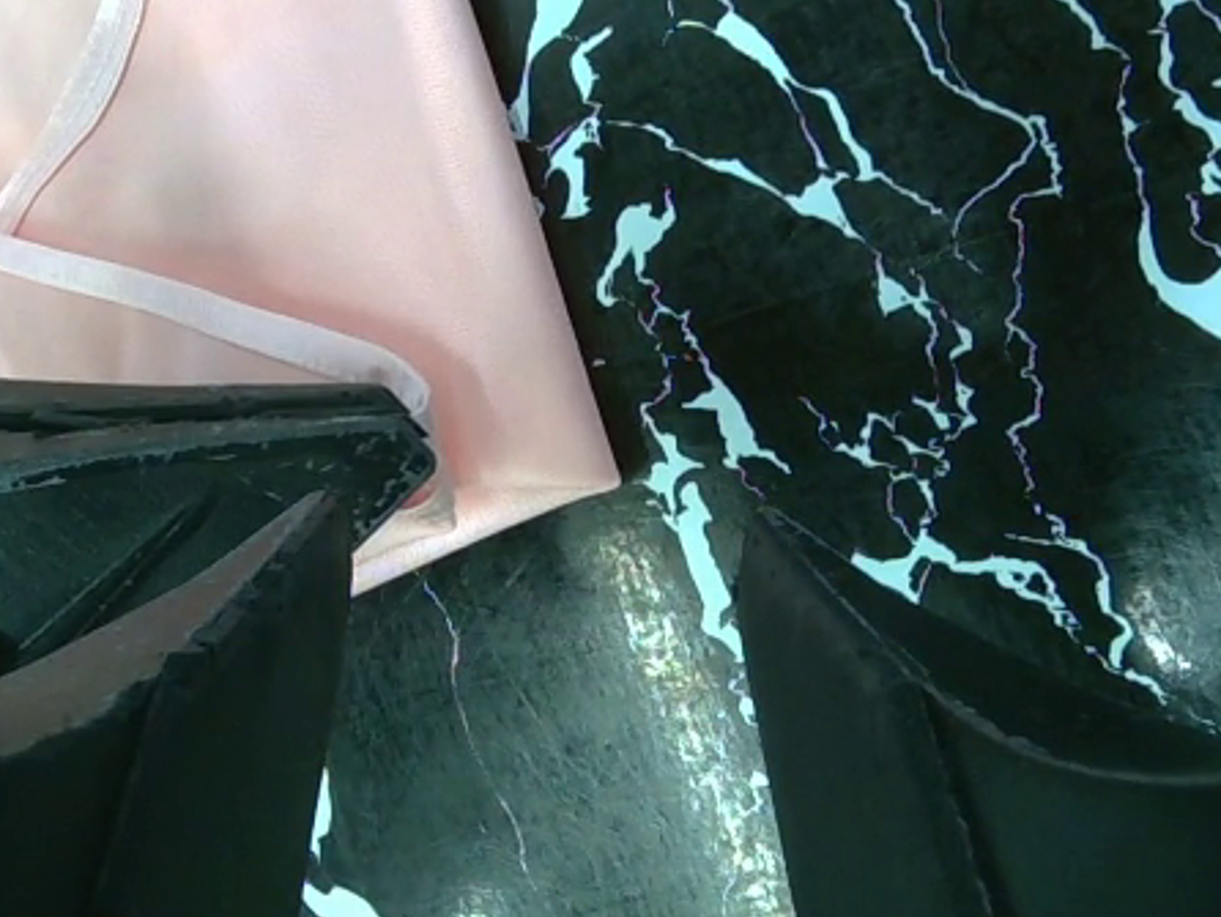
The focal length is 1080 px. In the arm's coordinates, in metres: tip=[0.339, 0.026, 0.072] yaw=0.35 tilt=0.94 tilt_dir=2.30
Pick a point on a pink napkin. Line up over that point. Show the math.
Pink napkin: at (80, 75)
Spot straight below the gripper: (678, 489)
Offset right in the picture ≈ -0.147 m
Offset up in the picture ≈ 0.095 m
Picture right, in the arm's axes = (cos(yaw), sin(yaw)) = (cos(0.35), sin(0.35)) = (0.939, 0.343)
Picture up, in the arm's axes = (-sin(yaw), cos(yaw)) = (-0.343, 0.939)
Move = offset right × picture right + offset up × picture up = -0.147 × (0.939, 0.343) + 0.095 × (-0.343, 0.939) = (-0.171, 0.039) m
New position = tip + move = (0.339, 0.026) + (-0.171, 0.039) = (0.168, 0.065) m
Length of the move = √((-0.171)² + 0.039²) = 0.175 m
Already lined up (within 0.02 m)? 0.175 ≥ 0.02, so no
